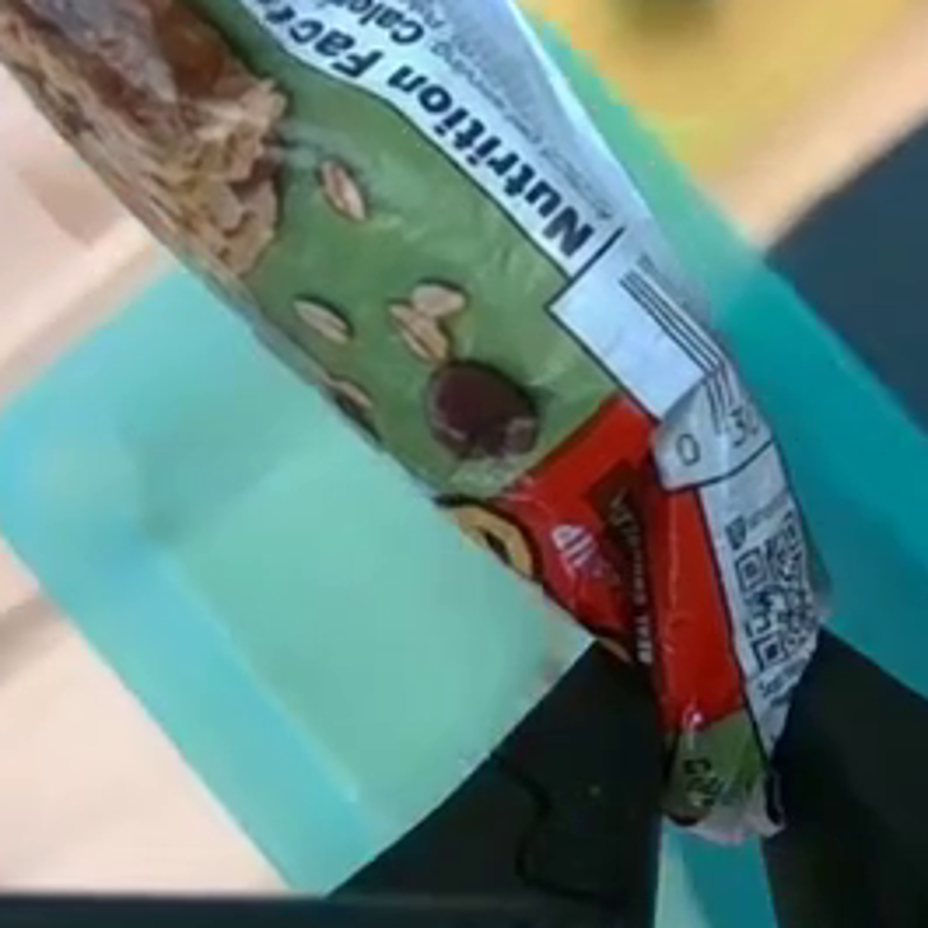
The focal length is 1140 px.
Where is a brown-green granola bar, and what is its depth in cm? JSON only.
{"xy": [299, 176], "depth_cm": 7.5}
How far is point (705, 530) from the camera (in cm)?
8.1
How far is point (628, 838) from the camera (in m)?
0.064
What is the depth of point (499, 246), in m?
0.075
